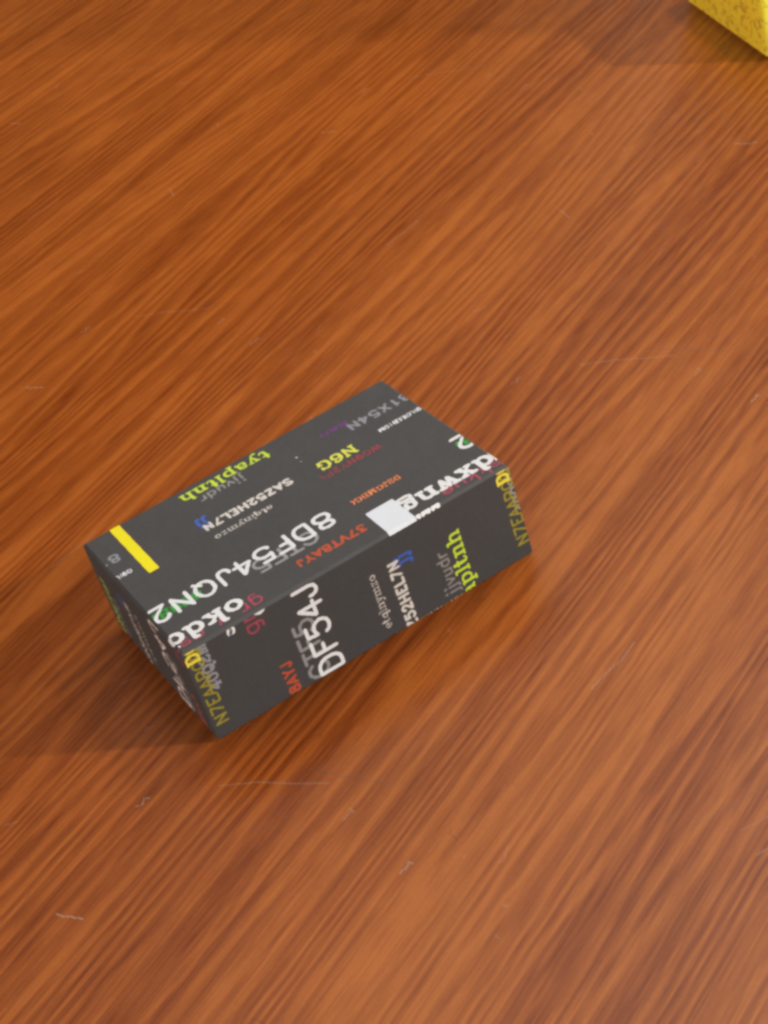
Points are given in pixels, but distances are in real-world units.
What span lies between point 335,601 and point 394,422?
0.069 m

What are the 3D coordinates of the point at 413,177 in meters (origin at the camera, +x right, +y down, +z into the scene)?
(0.012, -0.134, 0.752)

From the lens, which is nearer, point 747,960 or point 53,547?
point 747,960

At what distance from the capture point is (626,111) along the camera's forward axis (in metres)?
0.747

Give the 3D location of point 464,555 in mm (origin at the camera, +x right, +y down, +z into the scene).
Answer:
(22, 12, 518)

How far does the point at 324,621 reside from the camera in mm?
503

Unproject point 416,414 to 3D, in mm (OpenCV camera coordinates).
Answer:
(9, -28, 546)

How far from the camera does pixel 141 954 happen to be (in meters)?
0.446

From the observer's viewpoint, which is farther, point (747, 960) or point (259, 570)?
point (259, 570)

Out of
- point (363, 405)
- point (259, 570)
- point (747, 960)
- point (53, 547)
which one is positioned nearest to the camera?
point (747, 960)

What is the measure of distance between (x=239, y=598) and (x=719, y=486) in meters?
0.141

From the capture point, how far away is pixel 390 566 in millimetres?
506

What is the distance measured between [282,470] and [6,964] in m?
0.162

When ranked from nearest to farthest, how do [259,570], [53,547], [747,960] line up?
[747,960] → [259,570] → [53,547]

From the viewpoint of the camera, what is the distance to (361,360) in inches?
25.39

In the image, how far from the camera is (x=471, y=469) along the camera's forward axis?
1.691 ft

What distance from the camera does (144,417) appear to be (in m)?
0.654

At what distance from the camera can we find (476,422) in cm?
59.3

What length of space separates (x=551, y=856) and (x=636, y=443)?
0.164m

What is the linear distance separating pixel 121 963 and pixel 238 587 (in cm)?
10.6

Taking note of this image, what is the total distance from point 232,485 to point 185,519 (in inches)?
0.70

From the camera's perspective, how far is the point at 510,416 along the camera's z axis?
59.1 cm
